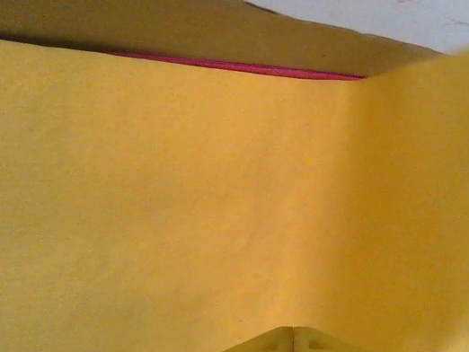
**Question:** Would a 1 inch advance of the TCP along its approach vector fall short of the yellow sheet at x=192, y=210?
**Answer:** yes

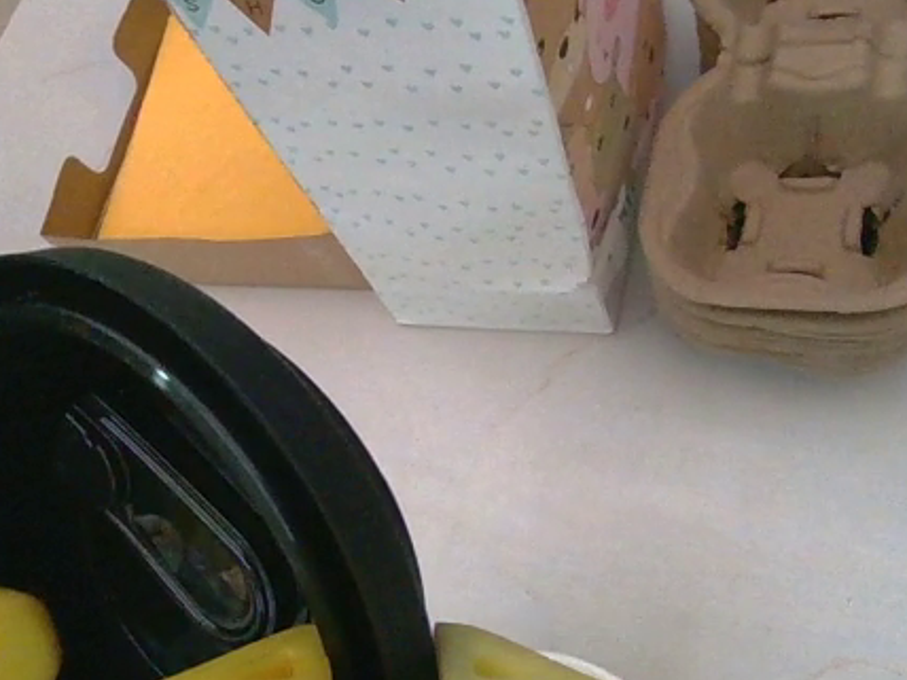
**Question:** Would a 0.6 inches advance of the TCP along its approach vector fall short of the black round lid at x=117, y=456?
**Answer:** yes

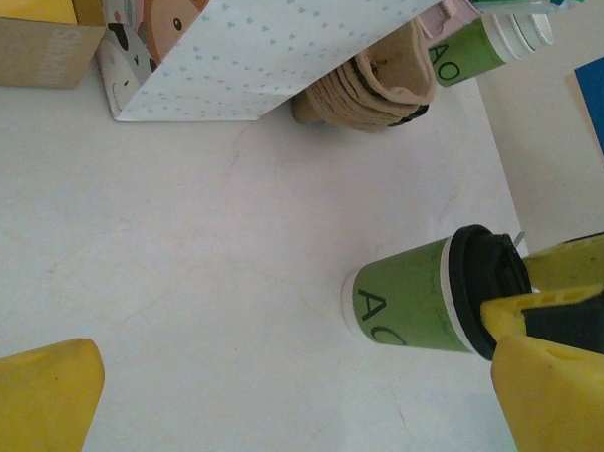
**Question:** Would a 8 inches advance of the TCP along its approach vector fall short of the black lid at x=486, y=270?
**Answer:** no

